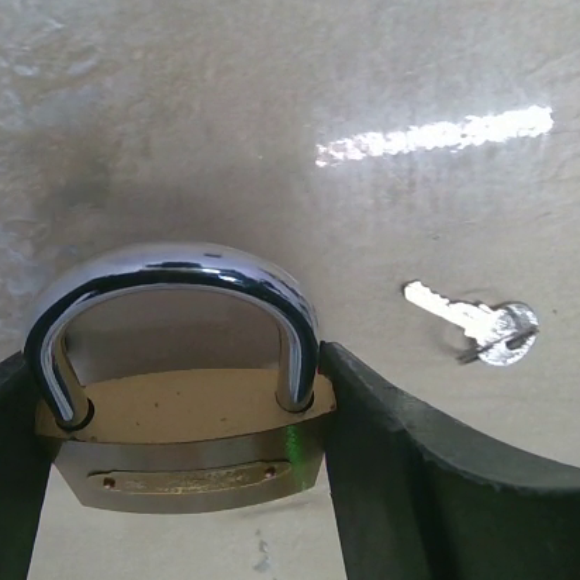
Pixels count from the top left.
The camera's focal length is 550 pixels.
Q: From where this photo was taken, how far away is the brass padlock, in centimetres? Roughly is fine. Leave out the unit.
A: 11
Q: Judging by the image, how wide do you think the brass padlock is, in centimetres? Roughly is fine. Leave out the unit.
A: 6
